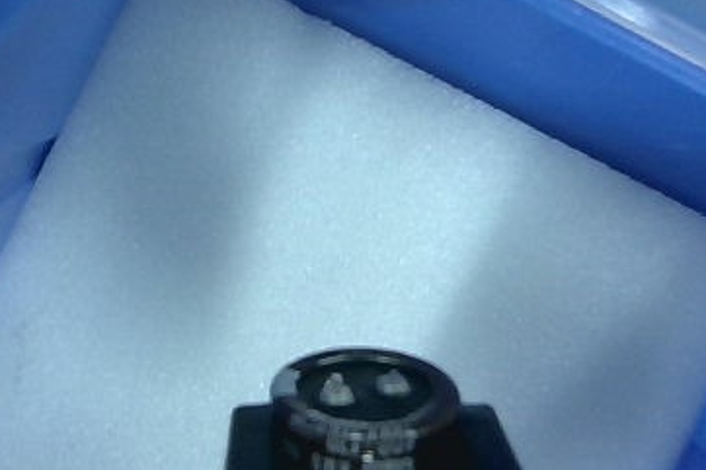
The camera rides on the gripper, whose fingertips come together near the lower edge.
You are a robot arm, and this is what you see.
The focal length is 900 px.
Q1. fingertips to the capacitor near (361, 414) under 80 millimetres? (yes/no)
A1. Yes.

